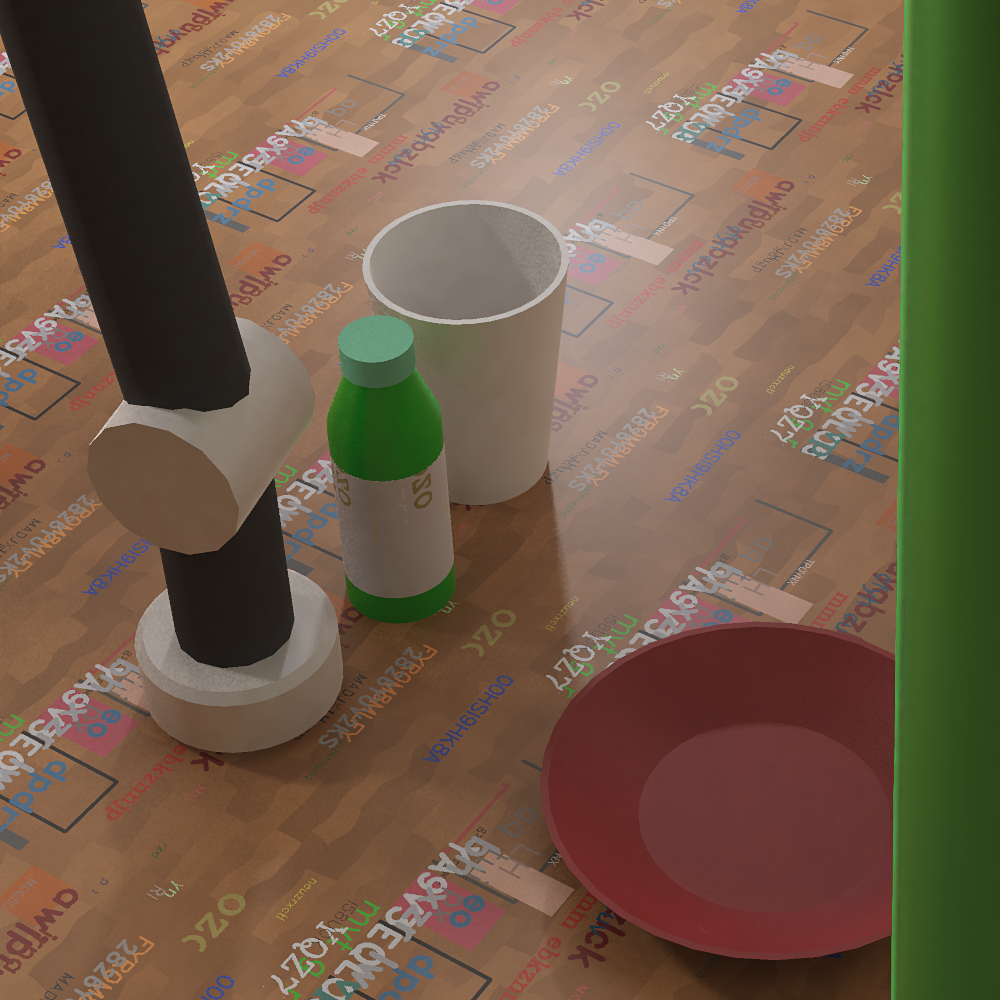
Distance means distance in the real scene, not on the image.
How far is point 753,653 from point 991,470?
1.809 feet

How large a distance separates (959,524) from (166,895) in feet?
1.796

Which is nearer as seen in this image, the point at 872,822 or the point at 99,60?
the point at 99,60

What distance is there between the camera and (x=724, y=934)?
0.947 metres

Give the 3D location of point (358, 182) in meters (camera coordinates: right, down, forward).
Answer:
(-0.073, -0.164, 1.341)

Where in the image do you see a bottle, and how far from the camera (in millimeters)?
(389,476), 1042 millimeters

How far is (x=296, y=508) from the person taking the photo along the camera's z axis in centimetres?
115.5

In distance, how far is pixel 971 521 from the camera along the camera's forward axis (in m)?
0.511

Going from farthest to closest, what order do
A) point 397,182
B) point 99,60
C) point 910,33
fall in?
point 397,182 → point 99,60 → point 910,33

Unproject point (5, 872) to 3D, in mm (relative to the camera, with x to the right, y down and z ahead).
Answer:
(-192, 145, 1006)

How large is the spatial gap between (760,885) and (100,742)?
0.276 metres

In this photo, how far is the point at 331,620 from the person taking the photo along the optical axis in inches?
41.49

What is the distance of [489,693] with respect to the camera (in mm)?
1065

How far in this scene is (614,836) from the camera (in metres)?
0.992

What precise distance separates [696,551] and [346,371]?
19.0 centimetres

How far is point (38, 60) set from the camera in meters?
0.858

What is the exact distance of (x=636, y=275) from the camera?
127.0 centimetres

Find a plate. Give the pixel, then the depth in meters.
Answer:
(734, 789), 1.014 meters
